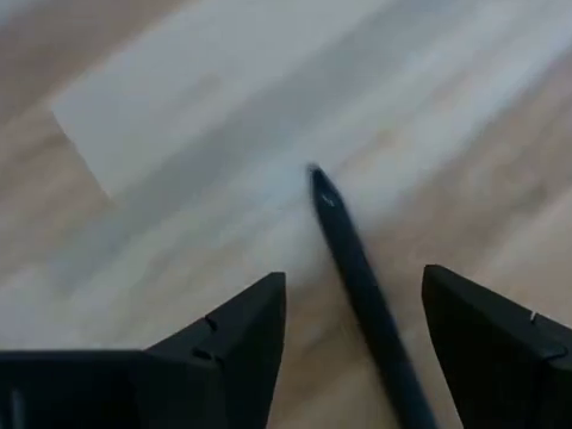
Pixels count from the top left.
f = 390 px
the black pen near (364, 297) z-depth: 118 millimetres
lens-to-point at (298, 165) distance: 128 millimetres
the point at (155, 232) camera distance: 129 millimetres
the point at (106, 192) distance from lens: 133 millimetres
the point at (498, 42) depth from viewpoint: 129 millimetres
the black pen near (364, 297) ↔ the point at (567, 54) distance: 111 millimetres
